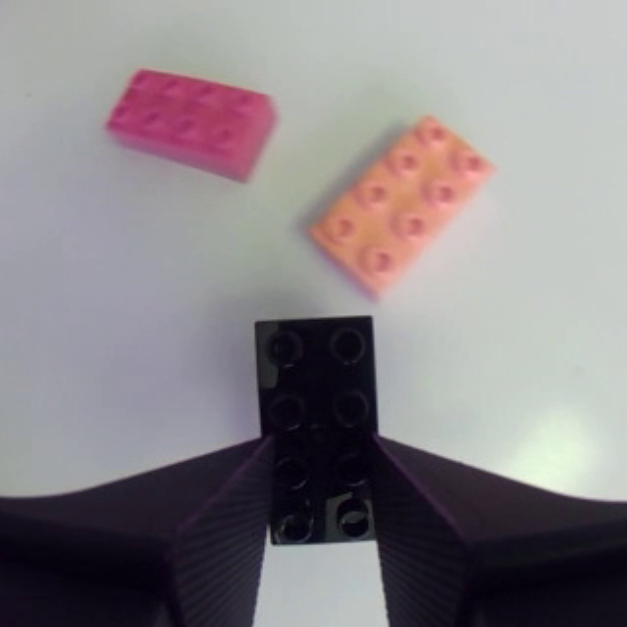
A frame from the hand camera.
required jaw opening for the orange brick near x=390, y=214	3 centimeters
